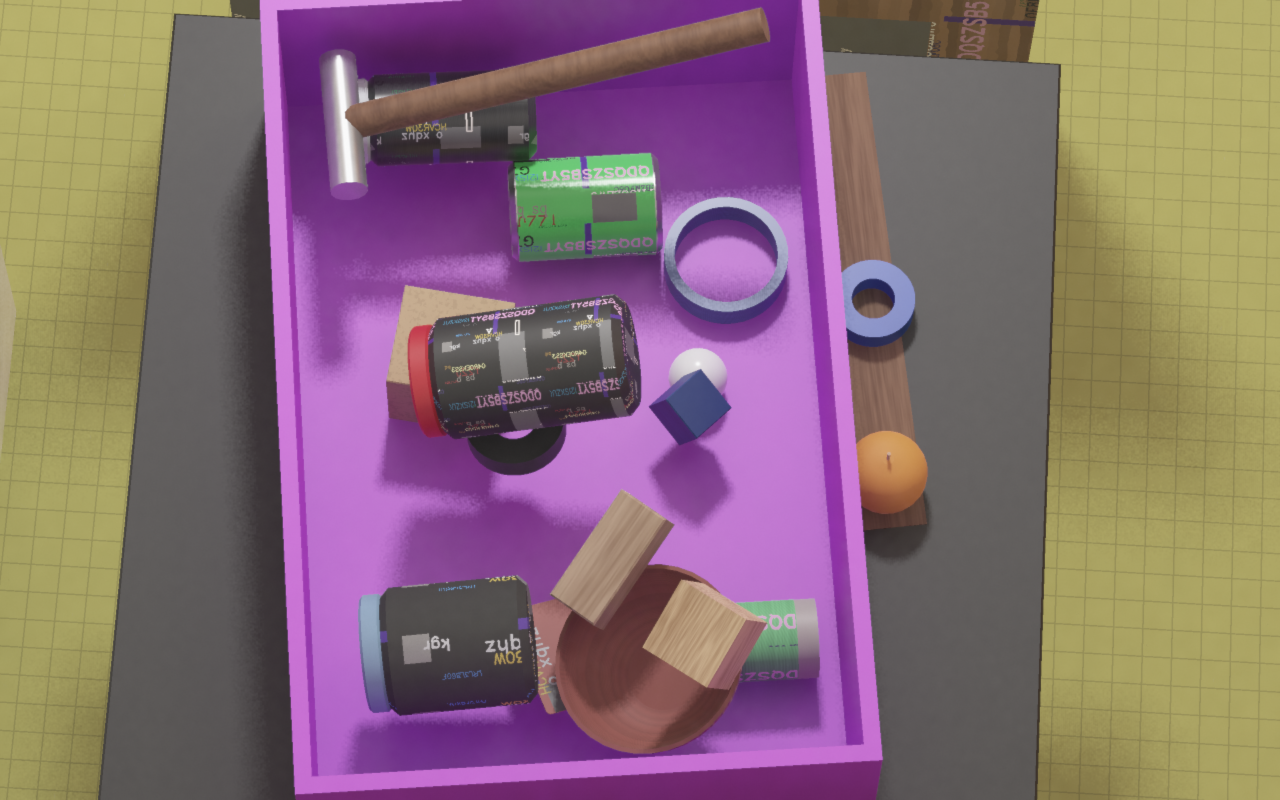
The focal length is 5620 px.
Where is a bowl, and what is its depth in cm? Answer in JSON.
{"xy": [632, 677], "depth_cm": 396.3}
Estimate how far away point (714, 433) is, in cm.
408.9
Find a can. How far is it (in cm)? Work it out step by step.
Pixel: (585, 207)
Edge pixels: (509, 211), (661, 203)
Apparent size = √((661 − 509)² + (211 − 203)²) = 152 px
Physical size ≈ 11.0 cm
Distance from the camera = focal length × physical size ÷ apparent size = 5620 × 11.0 ÷ 152 = 406.7 cm
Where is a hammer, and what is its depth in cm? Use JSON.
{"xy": [504, 86], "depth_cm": 400.7}
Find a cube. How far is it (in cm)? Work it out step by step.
Pixel: (704, 635)
Edge pixels: (663, 611), (745, 658)
Apparent size = √((745 − 663)² + (658 − 611)²) = 95 px
Physical size ≈ 6.7 cm
Distance from the camera = focal length × physical size ÷ apparent size = 5620 × 6.7 ÷ 95 = 396.4 cm
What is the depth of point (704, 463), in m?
4.080
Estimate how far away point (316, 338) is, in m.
4.112
